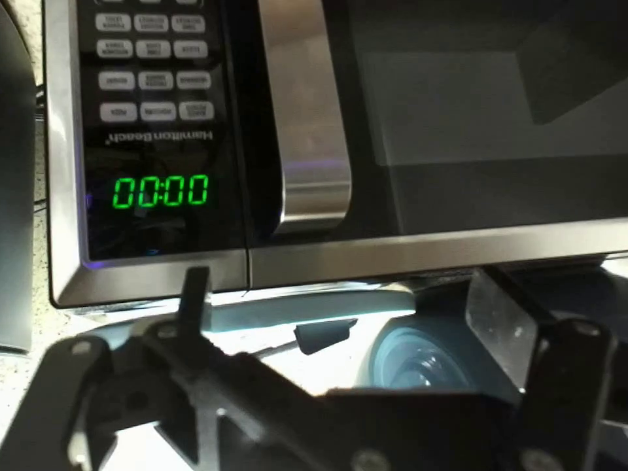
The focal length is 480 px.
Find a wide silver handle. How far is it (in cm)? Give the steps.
Position in the image: (298, 54)
Edge pixels: (274, 116), (340, 112)
Size in pixels = sqrt((340 - 274)**2 + (116 - 112)**2) = 66 px
Physical size ~ 3.1 cm
Distance from the camera = focal length * physical size / size in pixels = 480 * 3.1 / 66 = 22.5 cm
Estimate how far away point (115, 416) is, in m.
0.112
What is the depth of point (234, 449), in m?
0.101
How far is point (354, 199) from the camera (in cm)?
24.2
